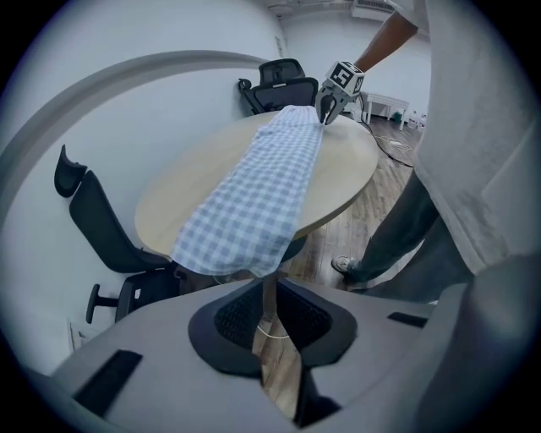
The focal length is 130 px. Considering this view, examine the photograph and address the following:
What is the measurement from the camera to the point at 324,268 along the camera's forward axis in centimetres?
83.5

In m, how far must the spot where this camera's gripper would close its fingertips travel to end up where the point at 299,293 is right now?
0.034

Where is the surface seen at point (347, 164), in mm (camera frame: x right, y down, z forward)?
(157, -107, 235)

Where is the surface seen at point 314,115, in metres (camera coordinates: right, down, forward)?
(0.197, -0.461, 0.484)

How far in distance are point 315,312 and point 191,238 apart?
0.204 meters

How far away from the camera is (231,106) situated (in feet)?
4.149

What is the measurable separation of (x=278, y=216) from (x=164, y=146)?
1130 millimetres

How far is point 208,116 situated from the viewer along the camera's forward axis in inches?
40.43

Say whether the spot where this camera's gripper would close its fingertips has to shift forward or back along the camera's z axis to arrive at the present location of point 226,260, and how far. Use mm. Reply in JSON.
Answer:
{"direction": "forward", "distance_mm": 48}

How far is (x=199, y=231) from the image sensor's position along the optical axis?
196 millimetres

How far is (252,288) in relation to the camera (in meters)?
0.091

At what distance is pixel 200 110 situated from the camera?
3.050 feet

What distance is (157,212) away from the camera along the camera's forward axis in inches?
10.79

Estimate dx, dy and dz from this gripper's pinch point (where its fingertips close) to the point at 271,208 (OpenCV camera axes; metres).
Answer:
(-0.008, -0.064, 0.084)

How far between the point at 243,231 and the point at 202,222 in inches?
3.39

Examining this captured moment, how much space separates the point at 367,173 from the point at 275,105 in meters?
1.054

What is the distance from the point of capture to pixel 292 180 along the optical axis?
22.7cm

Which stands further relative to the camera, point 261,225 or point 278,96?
point 278,96

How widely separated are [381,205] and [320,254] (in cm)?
79.8

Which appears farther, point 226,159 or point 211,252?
point 226,159

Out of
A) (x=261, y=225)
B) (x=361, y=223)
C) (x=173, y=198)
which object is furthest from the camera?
(x=361, y=223)

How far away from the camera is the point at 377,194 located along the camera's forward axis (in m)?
1.095

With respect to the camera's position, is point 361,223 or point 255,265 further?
point 361,223

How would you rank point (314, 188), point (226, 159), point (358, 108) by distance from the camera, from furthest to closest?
1. point (358, 108)
2. point (226, 159)
3. point (314, 188)

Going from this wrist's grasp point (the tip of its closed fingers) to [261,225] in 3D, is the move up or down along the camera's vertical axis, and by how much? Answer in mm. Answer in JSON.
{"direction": "up", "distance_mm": 40}

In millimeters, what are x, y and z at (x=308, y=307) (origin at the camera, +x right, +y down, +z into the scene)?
(23, 56, 67)

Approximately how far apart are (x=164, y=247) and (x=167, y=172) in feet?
1.385
